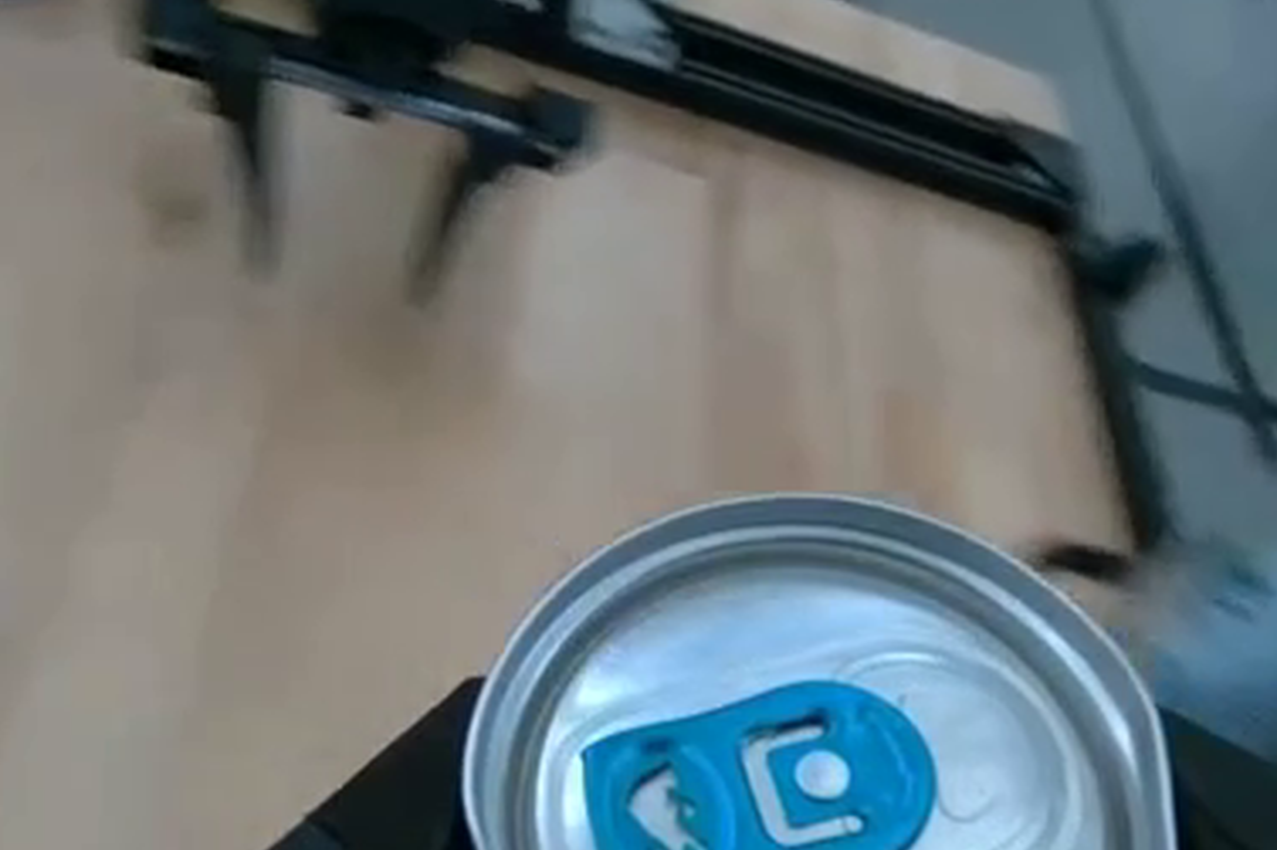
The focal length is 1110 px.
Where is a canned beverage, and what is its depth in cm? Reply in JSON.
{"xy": [821, 783], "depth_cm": 8.2}
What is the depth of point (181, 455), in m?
0.42
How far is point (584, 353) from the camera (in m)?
0.52
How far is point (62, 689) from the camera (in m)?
0.36
